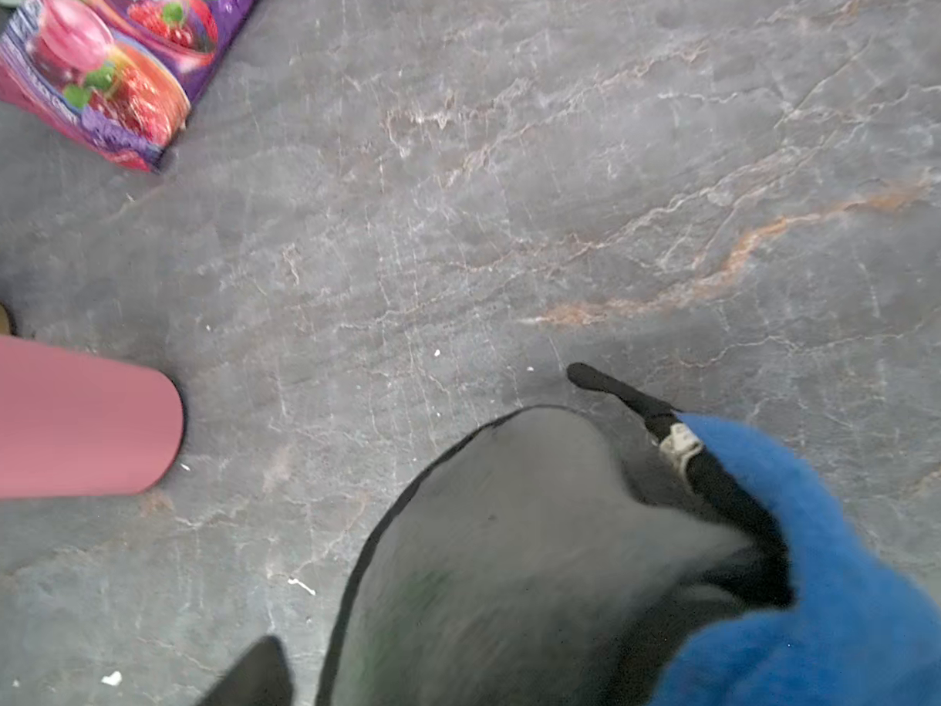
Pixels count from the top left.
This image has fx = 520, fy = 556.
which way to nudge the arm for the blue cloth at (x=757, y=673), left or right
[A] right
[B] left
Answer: A
